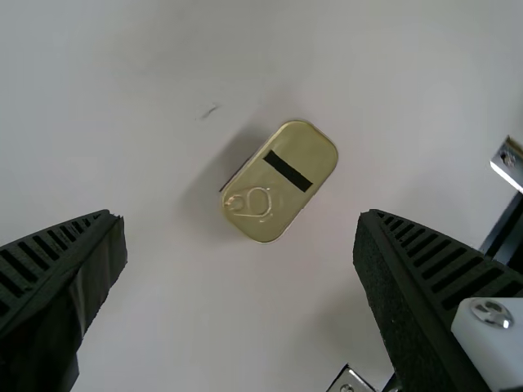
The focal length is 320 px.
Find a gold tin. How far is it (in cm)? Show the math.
Position in the image: (276, 183)
Opposite edges: (238, 228), (320, 130)
Size in pixels = √((320 - 238)² + (228 - 130)²) = 128 px
True size ≈ 9.8 cm
Distance from the camera = focal length · true size / size in pixels = 320 · 9.8 / 128 = 24.5 cm
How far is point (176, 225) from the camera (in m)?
0.28
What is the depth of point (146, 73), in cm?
29.9
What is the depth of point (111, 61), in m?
0.30
